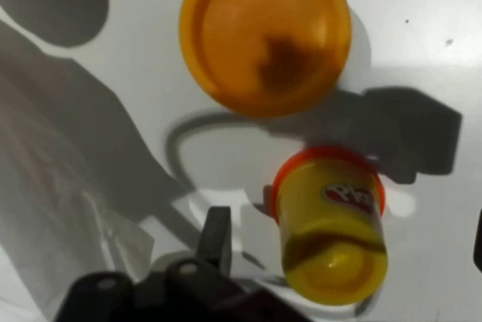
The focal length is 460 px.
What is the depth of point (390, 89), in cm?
19.6
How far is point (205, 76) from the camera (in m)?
0.143
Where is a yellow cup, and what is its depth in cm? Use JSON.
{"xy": [333, 232], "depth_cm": 16.2}
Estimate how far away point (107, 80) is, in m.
0.204
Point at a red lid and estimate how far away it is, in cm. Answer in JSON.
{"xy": [328, 155], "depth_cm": 20.3}
